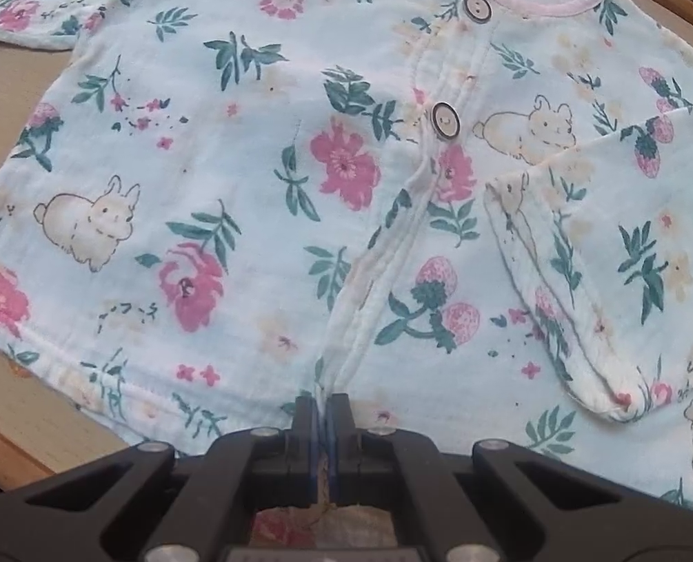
Does pixel (374, 262) lie farther from the camera than pixel (580, 27)?
[1] No
[2] Yes
Answer: [1] No
Does pixel (29, 12) lie farther from the camera than pixel (116, 443)?
[1] Yes
[2] No
Answer: [1] Yes
Pixel (596, 326) from pixel (29, 12), distance?
[1] 15.3 cm
[2] 31.2 cm
[3] 7.5 cm
[4] 3.7 cm
Answer: [2] 31.2 cm
What's the camera's distance to pixel (496, 227)?
[1] 37.5 cm
[2] 18.7 cm
Answer: [2] 18.7 cm
What is the depth value of pixel (596, 326)?
[1] 9.7 cm
[2] 17.8 cm
Answer: [2] 17.8 cm
